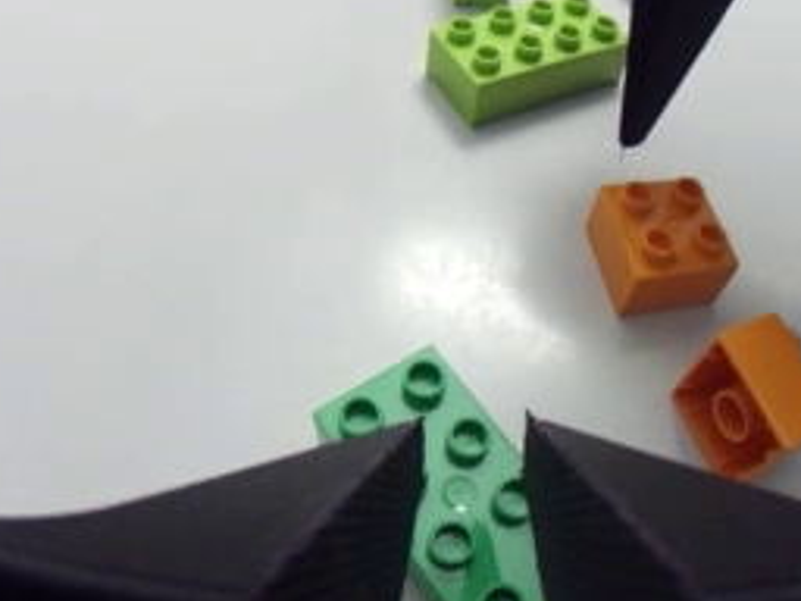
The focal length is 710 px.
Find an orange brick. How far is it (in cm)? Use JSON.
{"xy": [658, 236], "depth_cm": 18.0}
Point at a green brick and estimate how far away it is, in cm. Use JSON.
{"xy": [470, 539], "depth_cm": 12.9}
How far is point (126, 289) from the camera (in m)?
0.18
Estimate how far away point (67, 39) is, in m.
0.23
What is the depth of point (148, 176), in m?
0.20
